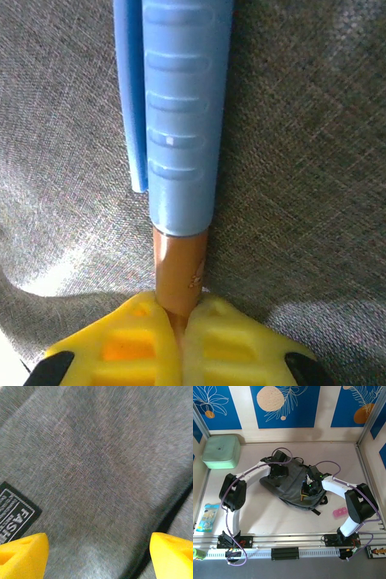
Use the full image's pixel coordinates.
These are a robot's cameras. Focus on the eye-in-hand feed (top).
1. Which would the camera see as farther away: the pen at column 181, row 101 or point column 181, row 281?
point column 181, row 281
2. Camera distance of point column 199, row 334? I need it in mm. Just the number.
71
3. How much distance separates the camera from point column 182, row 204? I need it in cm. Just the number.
6.5
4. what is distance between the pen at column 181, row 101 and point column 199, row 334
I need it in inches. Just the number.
1.9
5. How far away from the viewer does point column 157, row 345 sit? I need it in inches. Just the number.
2.6
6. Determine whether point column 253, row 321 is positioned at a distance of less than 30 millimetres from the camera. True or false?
False.
